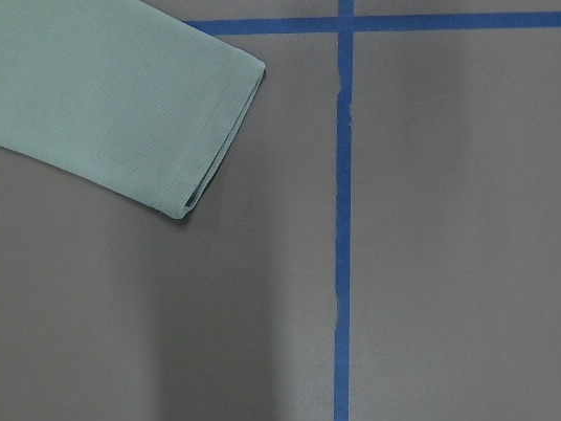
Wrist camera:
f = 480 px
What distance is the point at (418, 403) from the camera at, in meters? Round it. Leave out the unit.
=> 0.33
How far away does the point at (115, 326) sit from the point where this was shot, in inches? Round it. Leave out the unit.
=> 14
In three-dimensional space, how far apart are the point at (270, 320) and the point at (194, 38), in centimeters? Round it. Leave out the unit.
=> 20
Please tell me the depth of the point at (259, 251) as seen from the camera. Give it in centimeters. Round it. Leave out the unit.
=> 34
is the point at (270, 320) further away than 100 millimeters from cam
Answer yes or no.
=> Yes
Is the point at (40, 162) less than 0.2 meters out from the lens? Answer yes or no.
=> No
